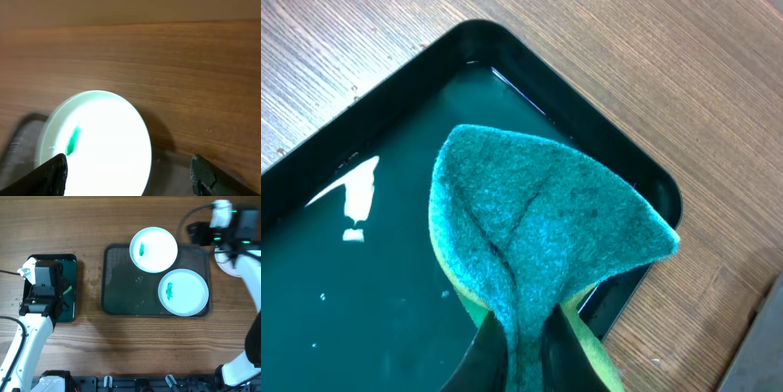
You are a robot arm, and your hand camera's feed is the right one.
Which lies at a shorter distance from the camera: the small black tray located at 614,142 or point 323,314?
point 323,314

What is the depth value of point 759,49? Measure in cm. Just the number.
33.9

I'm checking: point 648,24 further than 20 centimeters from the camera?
Yes

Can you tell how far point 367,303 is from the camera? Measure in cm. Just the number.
20.1

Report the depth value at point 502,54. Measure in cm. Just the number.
24.0

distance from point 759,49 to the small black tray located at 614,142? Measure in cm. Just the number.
23.1

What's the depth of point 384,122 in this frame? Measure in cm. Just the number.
22.0

